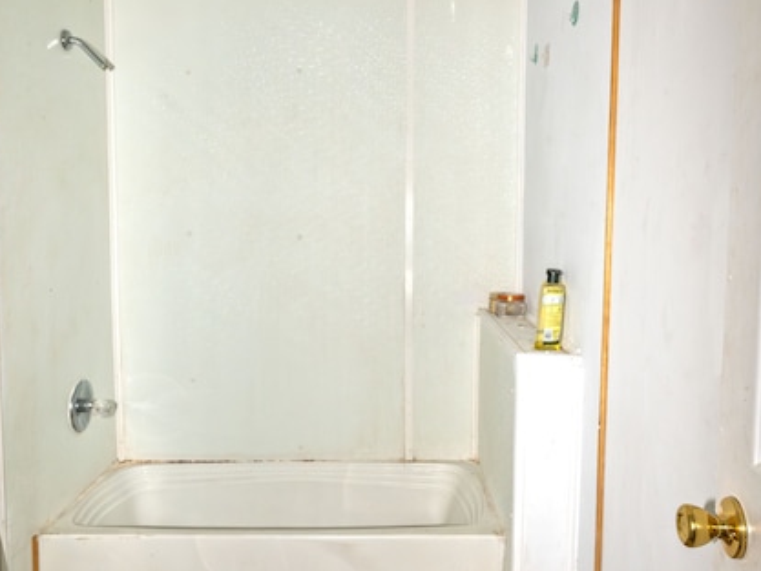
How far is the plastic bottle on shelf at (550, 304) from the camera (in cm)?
215.0
